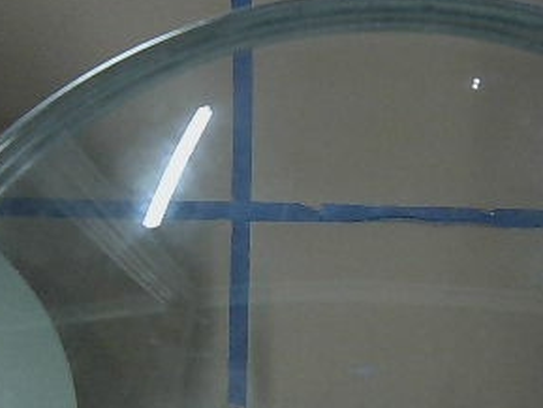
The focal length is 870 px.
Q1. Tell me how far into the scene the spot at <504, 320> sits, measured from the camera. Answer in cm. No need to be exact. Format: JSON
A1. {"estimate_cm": 45}

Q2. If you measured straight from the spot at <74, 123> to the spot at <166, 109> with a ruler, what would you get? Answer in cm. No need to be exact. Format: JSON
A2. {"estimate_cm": 28}

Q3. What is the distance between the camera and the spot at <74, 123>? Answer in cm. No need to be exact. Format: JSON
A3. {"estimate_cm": 18}

